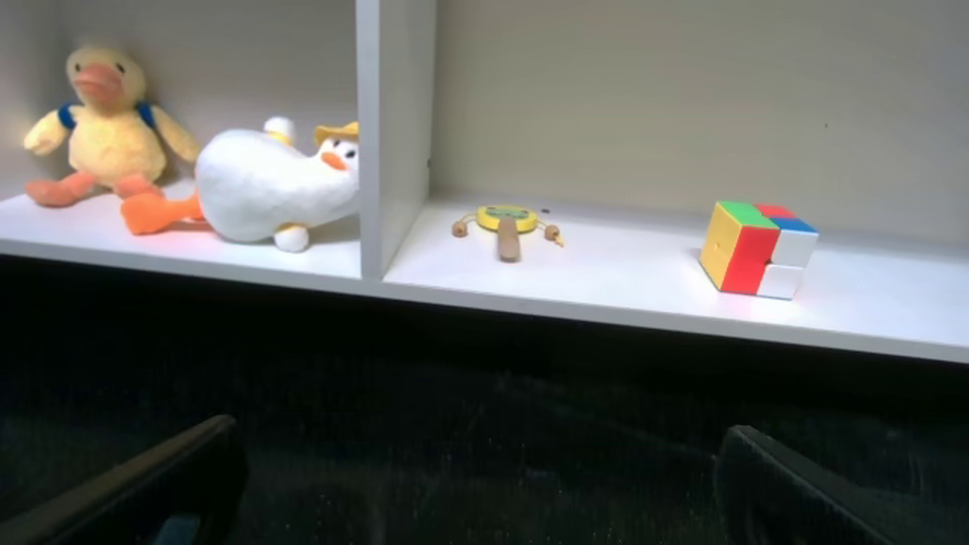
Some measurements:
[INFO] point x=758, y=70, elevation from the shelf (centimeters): 13
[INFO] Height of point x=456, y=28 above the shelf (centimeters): 14
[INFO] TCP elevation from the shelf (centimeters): 8
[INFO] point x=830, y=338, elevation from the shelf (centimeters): 0
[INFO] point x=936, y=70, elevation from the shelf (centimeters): 15
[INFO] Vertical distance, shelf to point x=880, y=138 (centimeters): 9
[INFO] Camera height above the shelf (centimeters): 15
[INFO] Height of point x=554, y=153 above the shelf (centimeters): 4
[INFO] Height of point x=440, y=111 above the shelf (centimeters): 7
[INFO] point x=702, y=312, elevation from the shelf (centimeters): 0
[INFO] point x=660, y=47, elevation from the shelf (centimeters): 14
